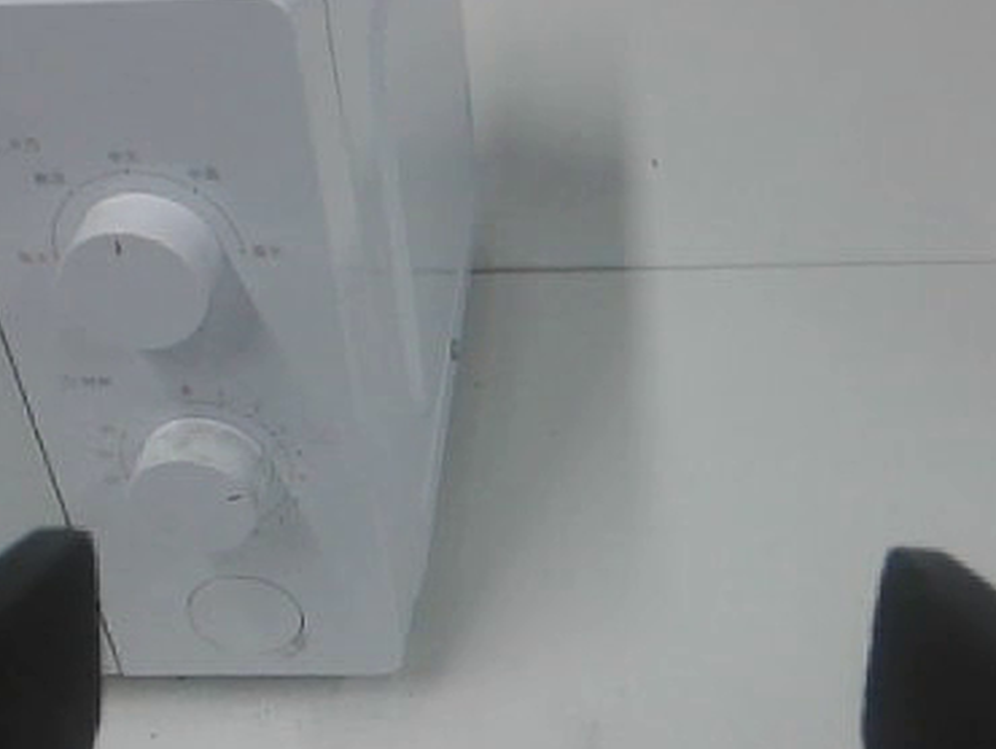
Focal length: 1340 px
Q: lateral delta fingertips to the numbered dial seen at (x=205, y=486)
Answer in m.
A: Left 0.073 metres.
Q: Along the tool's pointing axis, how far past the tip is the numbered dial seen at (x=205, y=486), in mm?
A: About 216 millimetres.
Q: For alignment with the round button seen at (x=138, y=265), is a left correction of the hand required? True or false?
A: True.
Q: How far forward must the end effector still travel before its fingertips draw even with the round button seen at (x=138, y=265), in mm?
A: About 199 millimetres.
